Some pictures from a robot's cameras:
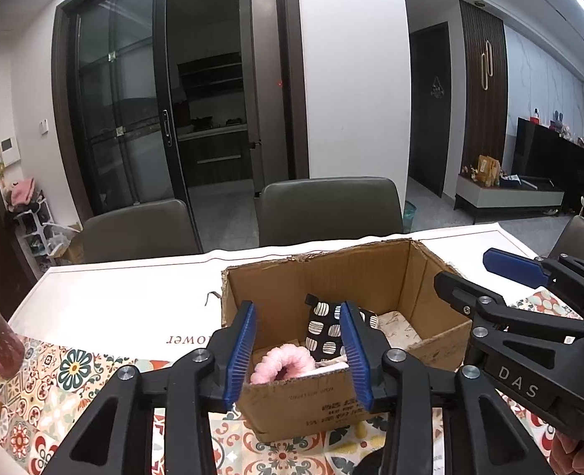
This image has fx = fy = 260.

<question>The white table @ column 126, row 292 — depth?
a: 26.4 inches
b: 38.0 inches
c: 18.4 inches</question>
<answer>c</answer>
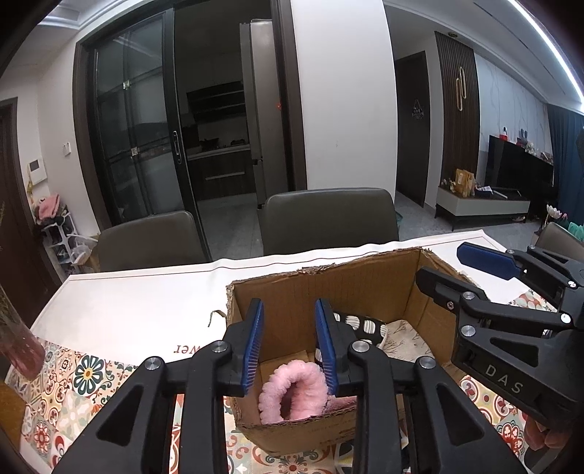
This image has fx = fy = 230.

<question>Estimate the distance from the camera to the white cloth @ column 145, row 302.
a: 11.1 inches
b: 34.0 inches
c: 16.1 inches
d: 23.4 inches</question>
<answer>c</answer>
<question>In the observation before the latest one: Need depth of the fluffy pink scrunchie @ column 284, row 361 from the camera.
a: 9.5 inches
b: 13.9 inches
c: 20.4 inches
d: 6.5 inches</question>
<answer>a</answer>
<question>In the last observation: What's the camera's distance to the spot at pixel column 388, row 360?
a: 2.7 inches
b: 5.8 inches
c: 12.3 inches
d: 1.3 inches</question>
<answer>a</answer>
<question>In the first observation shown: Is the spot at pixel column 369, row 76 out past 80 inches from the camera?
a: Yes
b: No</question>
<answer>b</answer>
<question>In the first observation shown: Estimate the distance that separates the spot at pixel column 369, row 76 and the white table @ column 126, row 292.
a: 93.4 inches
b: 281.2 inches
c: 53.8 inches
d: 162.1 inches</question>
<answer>c</answer>
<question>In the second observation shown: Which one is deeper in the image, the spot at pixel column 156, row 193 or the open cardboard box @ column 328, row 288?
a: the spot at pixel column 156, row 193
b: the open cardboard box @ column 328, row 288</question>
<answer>a</answer>
